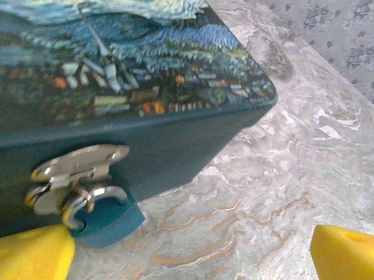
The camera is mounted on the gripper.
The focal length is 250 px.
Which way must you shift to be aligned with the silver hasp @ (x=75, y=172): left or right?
Left, no doubt.
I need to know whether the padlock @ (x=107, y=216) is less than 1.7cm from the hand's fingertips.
Nope
